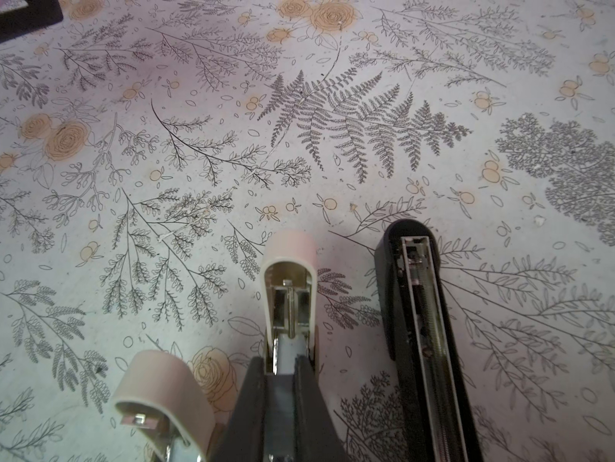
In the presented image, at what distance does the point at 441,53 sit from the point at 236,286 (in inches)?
9.57

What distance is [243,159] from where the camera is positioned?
0.193 meters

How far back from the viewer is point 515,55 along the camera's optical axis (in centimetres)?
22.6

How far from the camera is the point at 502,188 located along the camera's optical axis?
0.183 meters

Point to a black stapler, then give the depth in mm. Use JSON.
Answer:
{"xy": [424, 320], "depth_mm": 128}

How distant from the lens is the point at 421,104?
0.209m

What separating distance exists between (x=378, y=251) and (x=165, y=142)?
0.593ft

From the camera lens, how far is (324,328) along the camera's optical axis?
5.98 inches

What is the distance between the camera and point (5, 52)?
24.2cm

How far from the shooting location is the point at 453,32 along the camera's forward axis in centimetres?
23.7

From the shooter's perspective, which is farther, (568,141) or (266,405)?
(568,141)

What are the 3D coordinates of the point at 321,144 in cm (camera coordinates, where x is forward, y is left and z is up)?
(19.7, -1.0, 6.1)

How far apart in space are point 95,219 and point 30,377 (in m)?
0.098

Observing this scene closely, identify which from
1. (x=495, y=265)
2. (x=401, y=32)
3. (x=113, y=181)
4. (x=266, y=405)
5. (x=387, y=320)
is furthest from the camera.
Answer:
(x=401, y=32)

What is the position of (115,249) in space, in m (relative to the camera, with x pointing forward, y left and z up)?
(0.167, 0.135, -0.012)

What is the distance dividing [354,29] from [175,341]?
0.282 m

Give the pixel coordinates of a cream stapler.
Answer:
(289, 264)

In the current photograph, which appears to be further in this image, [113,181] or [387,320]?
[113,181]

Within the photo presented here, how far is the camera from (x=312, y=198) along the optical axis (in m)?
0.181
